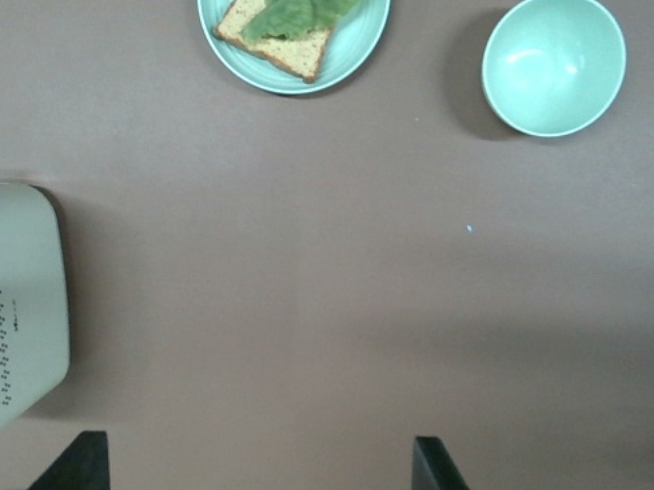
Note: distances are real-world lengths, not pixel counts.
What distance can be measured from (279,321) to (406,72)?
0.314 metres

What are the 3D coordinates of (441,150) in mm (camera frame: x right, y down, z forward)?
(125, -104, 588)

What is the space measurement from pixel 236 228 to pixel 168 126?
0.455 ft

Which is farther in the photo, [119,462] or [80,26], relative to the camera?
[119,462]

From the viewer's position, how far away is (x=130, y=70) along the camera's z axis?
573 millimetres

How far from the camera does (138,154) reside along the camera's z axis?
584mm

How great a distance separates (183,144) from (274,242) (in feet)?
0.496

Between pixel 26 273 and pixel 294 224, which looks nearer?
pixel 26 273

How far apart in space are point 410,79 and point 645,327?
395 mm

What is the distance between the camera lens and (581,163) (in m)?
0.592

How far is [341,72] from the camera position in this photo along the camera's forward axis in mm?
561

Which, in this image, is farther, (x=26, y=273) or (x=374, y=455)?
(x=374, y=455)

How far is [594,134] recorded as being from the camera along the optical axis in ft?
1.930

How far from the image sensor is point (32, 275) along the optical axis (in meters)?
0.515

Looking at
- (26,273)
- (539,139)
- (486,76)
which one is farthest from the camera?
(539,139)

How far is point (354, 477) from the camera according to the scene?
636 millimetres

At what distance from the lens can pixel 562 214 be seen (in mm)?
599

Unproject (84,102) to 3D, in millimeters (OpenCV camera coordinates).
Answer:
(-275, -162, 576)

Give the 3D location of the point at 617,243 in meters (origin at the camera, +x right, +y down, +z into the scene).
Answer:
(0.327, -0.001, 0.604)

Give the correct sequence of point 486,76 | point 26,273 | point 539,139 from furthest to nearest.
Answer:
point 539,139
point 486,76
point 26,273

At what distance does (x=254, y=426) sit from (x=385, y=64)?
45.0cm

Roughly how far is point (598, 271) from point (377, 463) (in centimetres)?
34.6

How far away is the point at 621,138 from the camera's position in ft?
1.934
